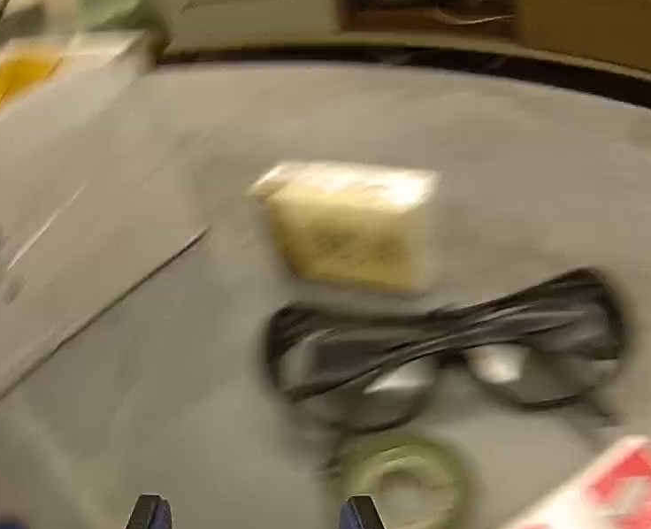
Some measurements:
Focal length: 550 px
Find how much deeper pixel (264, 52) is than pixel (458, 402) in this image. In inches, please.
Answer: About 63.7 inches
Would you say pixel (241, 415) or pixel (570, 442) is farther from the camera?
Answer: Pixel (241, 415)
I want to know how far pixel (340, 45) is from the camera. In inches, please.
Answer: About 66.0 inches
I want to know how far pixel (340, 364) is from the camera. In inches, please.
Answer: About 7.9 inches
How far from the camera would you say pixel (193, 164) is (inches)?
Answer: About 15.2 inches
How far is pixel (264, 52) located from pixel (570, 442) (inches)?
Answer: About 72.9 inches
